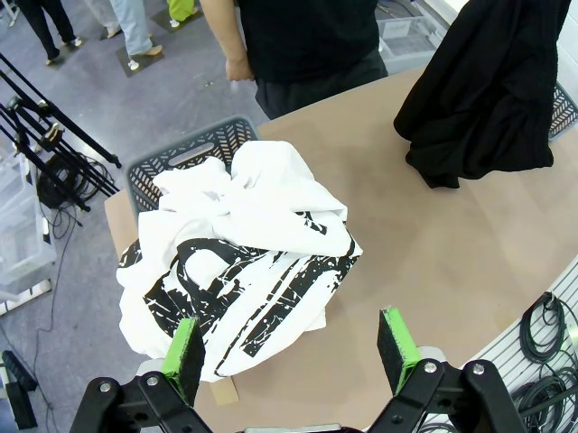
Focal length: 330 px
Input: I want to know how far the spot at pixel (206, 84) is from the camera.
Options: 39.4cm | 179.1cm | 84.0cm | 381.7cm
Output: 179.1cm
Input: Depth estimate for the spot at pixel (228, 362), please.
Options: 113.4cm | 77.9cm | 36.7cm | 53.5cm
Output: 36.7cm
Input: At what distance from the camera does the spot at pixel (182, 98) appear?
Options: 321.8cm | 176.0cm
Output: 176.0cm
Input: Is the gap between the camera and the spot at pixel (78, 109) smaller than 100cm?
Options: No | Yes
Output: No
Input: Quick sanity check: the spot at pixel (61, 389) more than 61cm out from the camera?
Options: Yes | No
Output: Yes
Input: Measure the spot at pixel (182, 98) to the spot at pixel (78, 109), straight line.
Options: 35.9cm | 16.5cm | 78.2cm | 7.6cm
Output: 78.2cm
